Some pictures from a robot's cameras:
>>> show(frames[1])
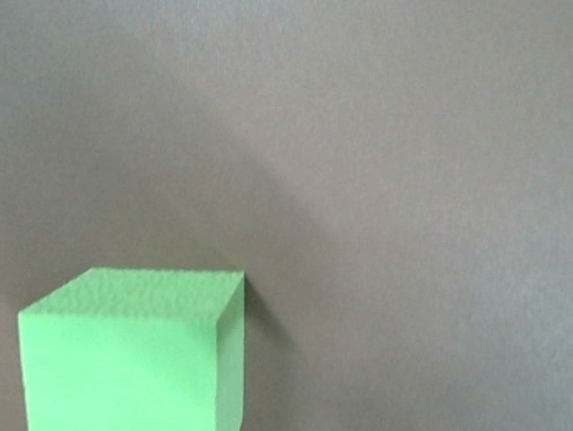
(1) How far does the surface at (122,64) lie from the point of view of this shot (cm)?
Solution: The camera's distance to the surface at (122,64) comes out to 21.9 cm.
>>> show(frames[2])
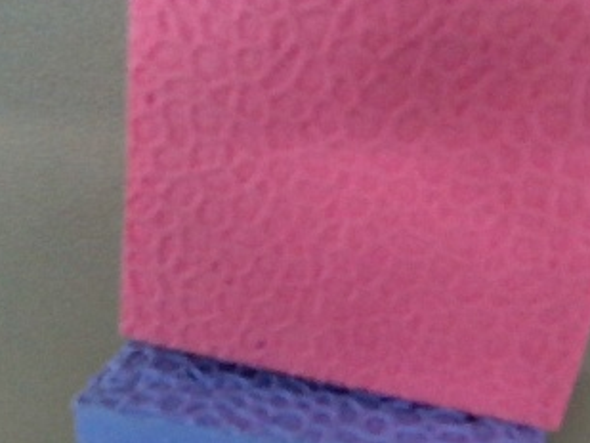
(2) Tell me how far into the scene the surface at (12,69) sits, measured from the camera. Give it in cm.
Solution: From where the picture was taken, the surface at (12,69) is about 15.7 cm away.
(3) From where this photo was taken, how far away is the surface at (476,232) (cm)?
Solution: The distance between the lens and the surface at (476,232) is 8.2 cm.
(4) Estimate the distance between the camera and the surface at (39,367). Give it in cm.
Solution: From where the picture was taken, the surface at (39,367) is about 18.8 cm away.
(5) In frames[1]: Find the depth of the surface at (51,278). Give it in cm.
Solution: The surface at (51,278) is at a depth of 23.1 cm.
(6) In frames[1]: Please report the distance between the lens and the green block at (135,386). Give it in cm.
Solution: The depth of the green block at (135,386) is 16.9 cm.
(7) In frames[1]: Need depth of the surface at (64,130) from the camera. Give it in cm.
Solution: Seen from the camera, the surface at (64,130) lies at a depth of 22.3 cm.
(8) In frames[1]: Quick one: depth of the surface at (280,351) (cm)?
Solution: The surface at (280,351) has a depth from the camera of 22.9 cm.
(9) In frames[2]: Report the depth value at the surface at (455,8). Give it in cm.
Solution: The surface at (455,8) lies at roughly 7.4 cm from the camera.
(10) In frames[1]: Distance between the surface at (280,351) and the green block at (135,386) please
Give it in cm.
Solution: The distance separating the surface at (280,351) and the green block at (135,386) is roughly 7.3 cm.
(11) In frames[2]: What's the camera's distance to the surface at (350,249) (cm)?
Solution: The camera depth at the surface at (350,249) is 8.6 cm.
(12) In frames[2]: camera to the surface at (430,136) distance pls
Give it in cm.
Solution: The surface at (430,136) is at a depth of 7.9 cm.
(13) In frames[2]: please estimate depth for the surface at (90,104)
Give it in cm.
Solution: The z-distance from the camera to the surface at (90,104) is 15.6 cm.
